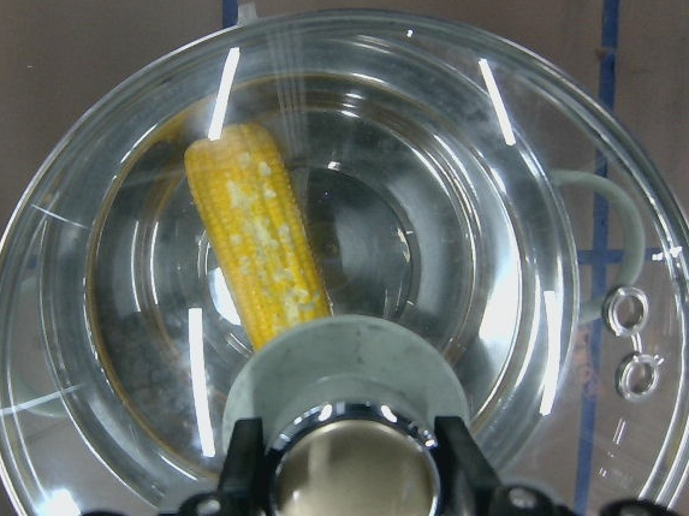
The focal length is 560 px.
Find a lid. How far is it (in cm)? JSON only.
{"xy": [485, 211], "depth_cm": 27.1}
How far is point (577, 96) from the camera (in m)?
0.189
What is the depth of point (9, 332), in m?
0.193
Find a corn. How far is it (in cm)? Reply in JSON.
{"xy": [236, 171], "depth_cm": 27.8}
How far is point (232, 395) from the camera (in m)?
0.163
